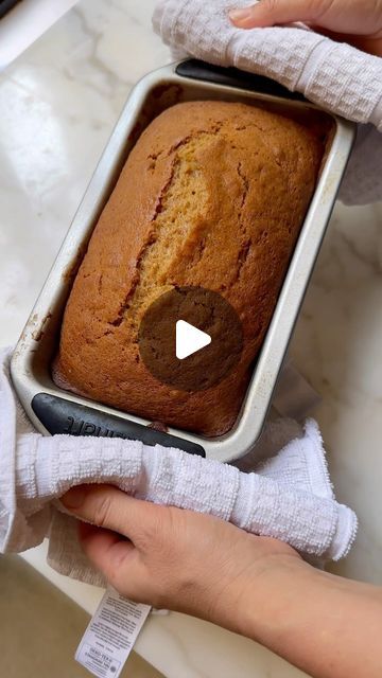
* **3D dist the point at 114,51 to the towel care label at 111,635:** 476mm.
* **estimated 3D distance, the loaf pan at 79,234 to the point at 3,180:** 202mm.
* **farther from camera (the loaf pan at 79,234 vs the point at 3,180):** The point at 3,180.
